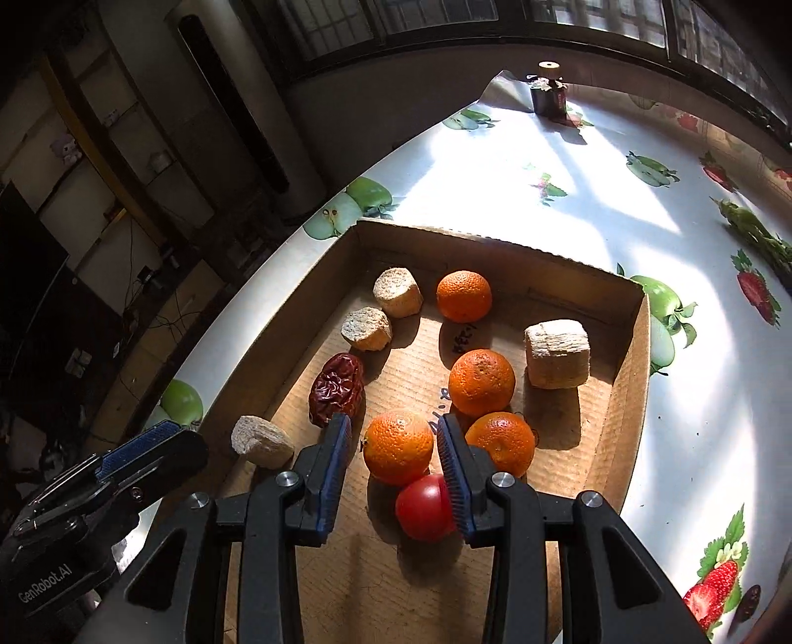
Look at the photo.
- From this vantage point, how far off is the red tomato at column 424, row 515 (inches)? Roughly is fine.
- Approximately 4 inches.
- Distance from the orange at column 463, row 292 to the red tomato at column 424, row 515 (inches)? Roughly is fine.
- Around 4 inches.
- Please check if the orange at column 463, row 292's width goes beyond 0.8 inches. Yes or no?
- Yes
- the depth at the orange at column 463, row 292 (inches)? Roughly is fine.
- 6 inches.
